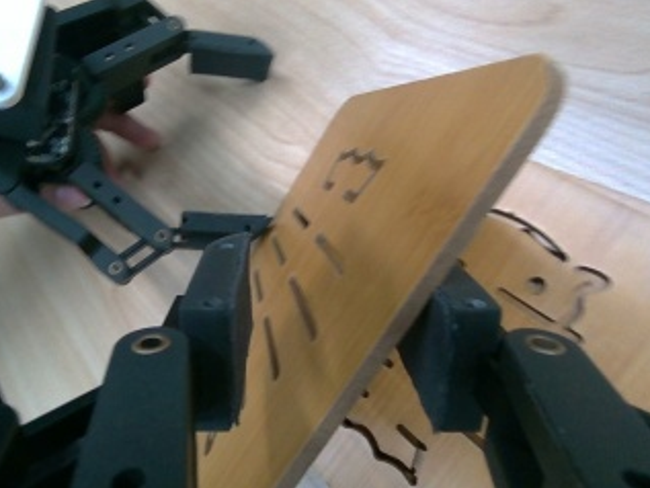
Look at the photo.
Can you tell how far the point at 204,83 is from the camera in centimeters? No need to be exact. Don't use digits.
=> twenty-five centimetres
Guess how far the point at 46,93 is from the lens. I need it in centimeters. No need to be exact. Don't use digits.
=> sixteen centimetres
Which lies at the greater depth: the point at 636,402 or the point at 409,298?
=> the point at 636,402
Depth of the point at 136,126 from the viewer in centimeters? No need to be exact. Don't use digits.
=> twenty-four centimetres
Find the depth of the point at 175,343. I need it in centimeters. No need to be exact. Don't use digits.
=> seven centimetres
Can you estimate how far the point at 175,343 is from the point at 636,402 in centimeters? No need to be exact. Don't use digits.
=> thirteen centimetres
